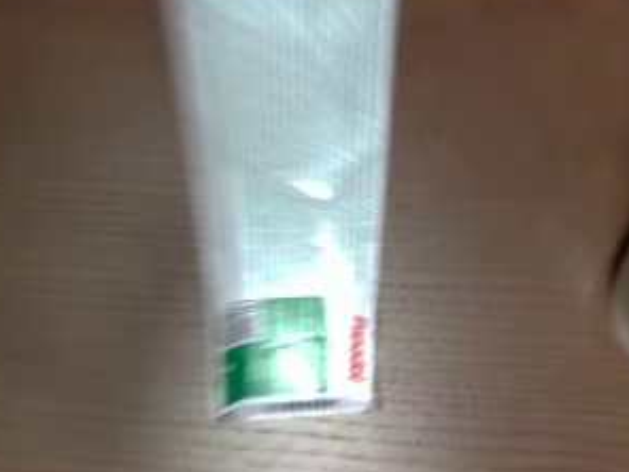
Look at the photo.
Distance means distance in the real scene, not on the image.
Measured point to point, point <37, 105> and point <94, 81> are 0.018 metres apart.
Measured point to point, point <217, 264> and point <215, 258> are 0.002 metres apart.
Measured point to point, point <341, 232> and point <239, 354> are 0.047 metres apart.
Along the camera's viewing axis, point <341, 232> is 0.185 metres out.
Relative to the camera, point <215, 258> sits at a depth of 0.186 metres.
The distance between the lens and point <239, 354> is 0.199 metres.
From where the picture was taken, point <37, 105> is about 0.194 metres away.
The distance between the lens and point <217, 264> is 0.187 metres.
